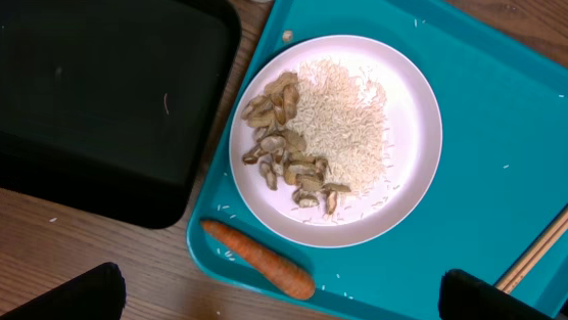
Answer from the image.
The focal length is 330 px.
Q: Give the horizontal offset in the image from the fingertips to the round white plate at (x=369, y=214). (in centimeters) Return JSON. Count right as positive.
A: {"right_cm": 8.4}
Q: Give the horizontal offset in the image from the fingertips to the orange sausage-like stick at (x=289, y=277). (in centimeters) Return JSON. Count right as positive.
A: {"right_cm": 0.7}
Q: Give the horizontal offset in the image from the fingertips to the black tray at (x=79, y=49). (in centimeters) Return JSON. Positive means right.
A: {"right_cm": -16.2}
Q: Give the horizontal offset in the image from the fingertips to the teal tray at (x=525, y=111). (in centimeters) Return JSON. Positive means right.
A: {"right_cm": 23.4}
